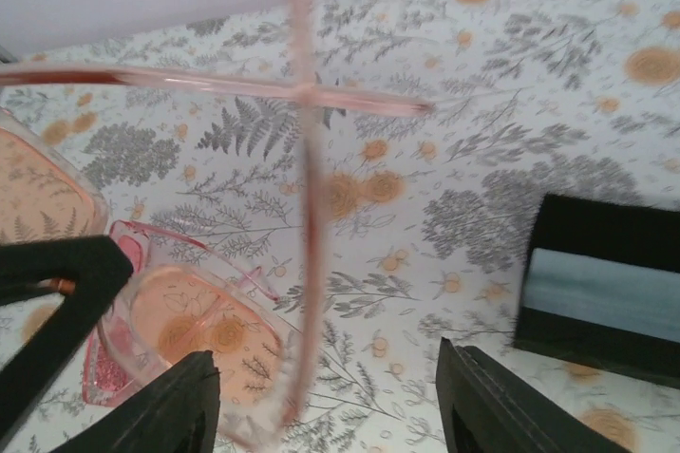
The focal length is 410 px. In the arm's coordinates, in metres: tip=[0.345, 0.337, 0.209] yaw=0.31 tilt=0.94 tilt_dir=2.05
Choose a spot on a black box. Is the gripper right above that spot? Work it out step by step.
Black box: pixel (623, 305)
Going straight down, the gripper lands at: (409, 417)
Error right in the picture ≈ 0.142 m
Error up in the picture ≈ 0.064 m
Picture right, in the arm's axes = (cos(yaw), sin(yaw)) = (cos(0.31), sin(0.31)) = (0.952, 0.305)
Picture up, in the arm's axes = (-sin(yaw), cos(yaw)) = (-0.305, 0.952)
Move = error right · picture right + error up · picture up = 0.142 · (0.952, 0.305) + 0.064 · (-0.305, 0.952) = (0.116, 0.104) m
Goal = tip + move = (0.345, 0.337) + (0.116, 0.104) = (0.461, 0.441) m
Distance to move = √(0.116² + 0.104²) = 0.156 m
Lined up (within 0.02 m)? 0.156 ≥ 0.02, so no
